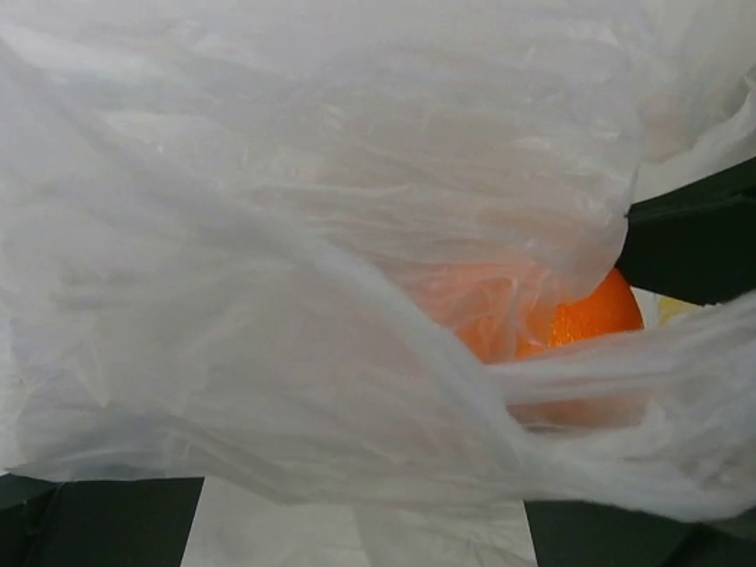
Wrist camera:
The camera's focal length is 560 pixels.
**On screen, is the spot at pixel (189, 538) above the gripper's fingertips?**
No

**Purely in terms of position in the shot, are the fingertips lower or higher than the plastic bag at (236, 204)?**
Lower

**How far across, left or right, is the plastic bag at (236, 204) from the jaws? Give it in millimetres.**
Left: 46 mm

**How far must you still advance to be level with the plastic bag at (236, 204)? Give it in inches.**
3.1 in

